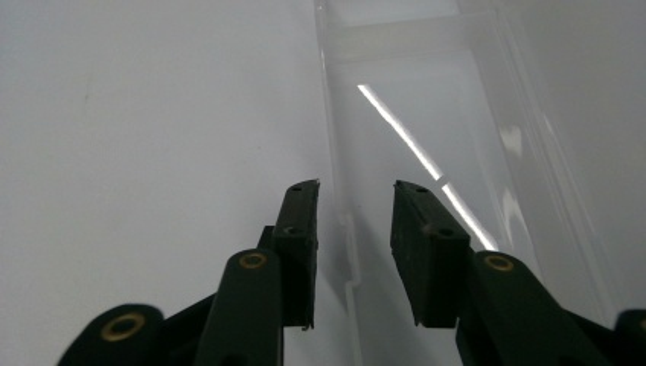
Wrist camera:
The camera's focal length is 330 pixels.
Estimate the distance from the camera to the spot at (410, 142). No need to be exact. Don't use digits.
fourteen centimetres
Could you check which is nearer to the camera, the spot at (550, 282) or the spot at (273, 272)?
the spot at (273, 272)
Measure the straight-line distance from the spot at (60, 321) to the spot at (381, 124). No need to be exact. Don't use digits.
fourteen centimetres
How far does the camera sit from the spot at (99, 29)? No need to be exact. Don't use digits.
seventeen centimetres
